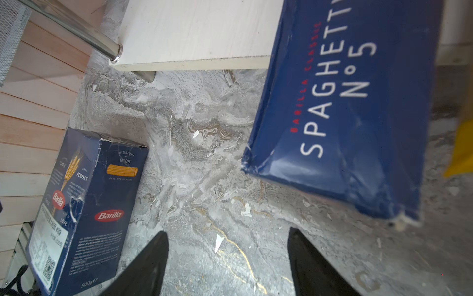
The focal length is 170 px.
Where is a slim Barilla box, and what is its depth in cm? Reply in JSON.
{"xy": [76, 242], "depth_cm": 21.0}
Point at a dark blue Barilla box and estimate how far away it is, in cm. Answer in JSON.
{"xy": [337, 142], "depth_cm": 6.6}
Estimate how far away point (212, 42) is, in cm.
16.5
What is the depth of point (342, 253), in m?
0.138
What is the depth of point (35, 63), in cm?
46.2
